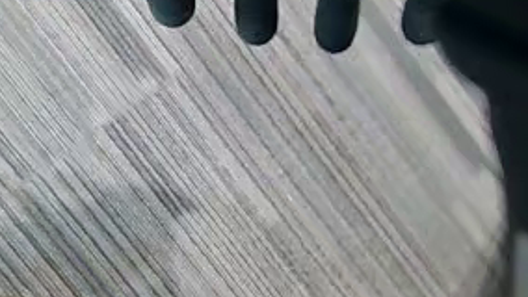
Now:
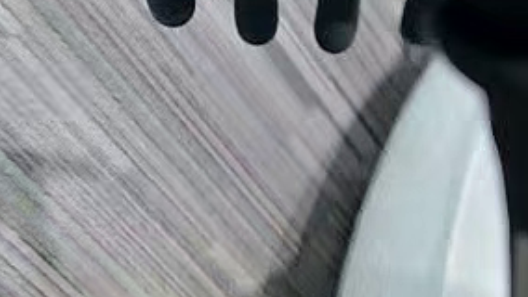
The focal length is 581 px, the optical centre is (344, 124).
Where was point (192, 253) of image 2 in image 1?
out of view
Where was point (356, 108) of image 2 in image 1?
out of view
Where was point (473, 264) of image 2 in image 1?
out of view
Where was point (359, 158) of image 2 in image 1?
out of view
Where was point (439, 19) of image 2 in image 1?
on the gripper
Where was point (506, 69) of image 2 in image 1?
on the gripper
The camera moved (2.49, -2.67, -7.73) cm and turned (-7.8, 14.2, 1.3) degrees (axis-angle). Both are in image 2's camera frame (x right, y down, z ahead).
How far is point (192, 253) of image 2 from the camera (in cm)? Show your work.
Same point in image 1: out of view, so can't triangulate
Estimated depth ≈ 68.8 cm
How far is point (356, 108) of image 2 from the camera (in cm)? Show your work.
Same point in image 1: out of view, so can't triangulate
Estimated depth ≈ 85.8 cm
